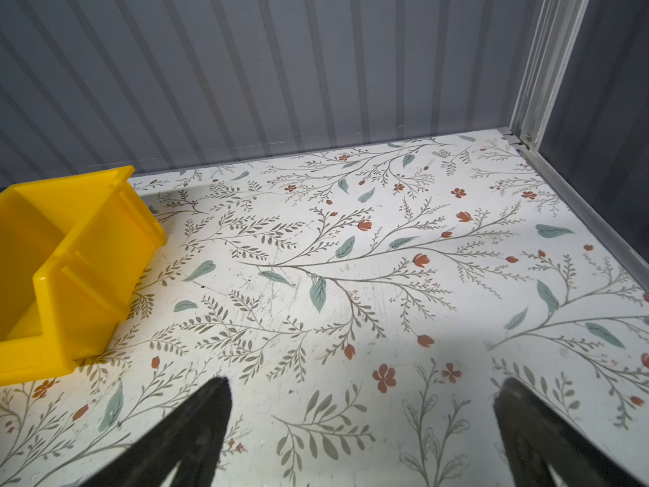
I need to move sideways to line up with the yellow bin at 94,261, and the move is 215 millimeters left.
The camera sees the yellow bin at 94,261 at a depth of 221 millimeters.
